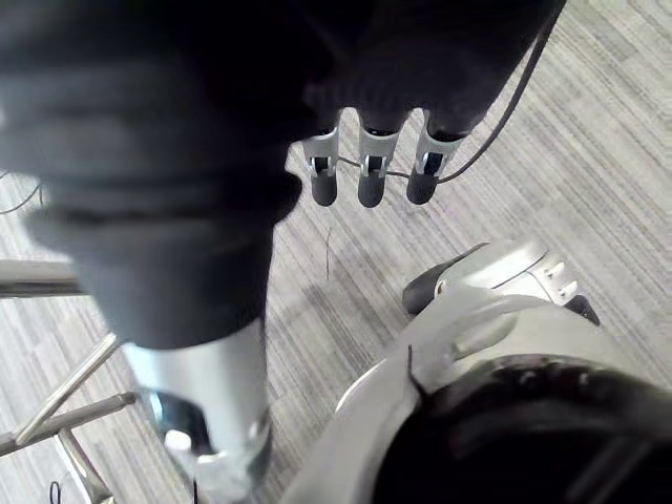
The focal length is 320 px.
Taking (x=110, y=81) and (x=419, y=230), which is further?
(x=419, y=230)

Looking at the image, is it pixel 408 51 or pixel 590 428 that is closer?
pixel 408 51

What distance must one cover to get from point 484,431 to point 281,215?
109mm

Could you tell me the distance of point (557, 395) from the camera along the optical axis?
11.7 cm

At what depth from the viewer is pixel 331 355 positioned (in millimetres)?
606

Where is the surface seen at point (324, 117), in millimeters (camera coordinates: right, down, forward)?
(-1, -31, 67)

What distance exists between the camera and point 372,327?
0.589 meters

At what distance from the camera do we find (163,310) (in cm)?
6.1

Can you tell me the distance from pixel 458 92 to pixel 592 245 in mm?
563

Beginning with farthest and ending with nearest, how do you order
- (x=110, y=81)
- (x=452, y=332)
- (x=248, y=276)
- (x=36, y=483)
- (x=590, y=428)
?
1. (x=36, y=483)
2. (x=452, y=332)
3. (x=590, y=428)
4. (x=248, y=276)
5. (x=110, y=81)

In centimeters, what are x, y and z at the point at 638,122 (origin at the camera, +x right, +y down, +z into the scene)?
(48.6, -22.1, 48.5)

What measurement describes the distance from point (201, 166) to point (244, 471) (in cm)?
8.0

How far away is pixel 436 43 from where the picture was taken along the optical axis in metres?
0.065

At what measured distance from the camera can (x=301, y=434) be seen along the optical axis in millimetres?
611

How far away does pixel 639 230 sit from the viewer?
1.572ft

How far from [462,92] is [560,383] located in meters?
0.111

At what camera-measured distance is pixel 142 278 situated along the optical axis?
0.186ft

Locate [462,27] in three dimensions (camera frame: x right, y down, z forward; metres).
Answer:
(0.026, -0.046, 0.061)

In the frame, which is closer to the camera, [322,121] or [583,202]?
[322,121]

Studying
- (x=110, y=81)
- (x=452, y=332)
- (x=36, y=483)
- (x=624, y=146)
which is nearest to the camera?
(x=110, y=81)

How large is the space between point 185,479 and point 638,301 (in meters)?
0.885

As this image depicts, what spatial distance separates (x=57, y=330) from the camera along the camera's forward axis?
759 mm

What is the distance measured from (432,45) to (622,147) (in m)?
0.627
